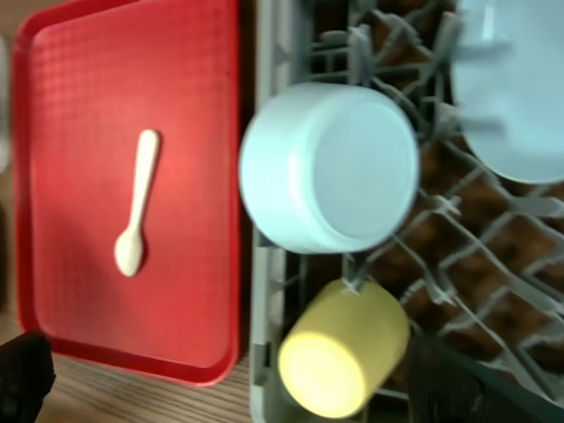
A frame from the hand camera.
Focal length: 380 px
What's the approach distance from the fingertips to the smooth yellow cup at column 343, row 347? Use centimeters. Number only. 9.9
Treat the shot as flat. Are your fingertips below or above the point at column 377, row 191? below
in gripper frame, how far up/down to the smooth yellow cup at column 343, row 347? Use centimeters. down by 9.5
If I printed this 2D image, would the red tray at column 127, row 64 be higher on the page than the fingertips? yes
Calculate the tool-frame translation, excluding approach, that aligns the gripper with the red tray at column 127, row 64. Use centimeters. left by 11.0, up by 4.5
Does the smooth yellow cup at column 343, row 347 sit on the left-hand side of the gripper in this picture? no
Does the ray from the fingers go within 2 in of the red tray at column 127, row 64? no
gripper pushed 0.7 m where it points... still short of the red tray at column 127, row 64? no
